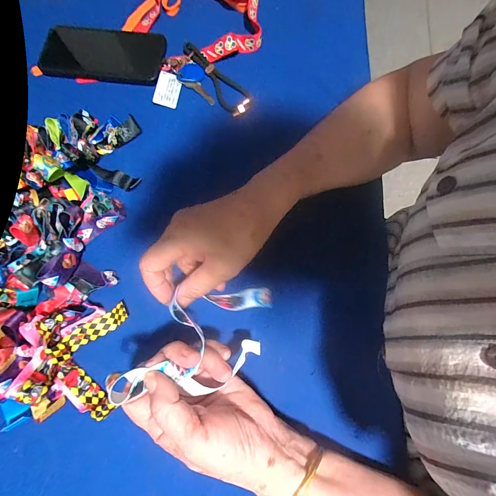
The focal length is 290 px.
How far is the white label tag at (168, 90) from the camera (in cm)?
39.1
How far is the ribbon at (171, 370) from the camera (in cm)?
27.6
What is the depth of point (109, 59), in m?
0.397
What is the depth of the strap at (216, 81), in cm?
39.3
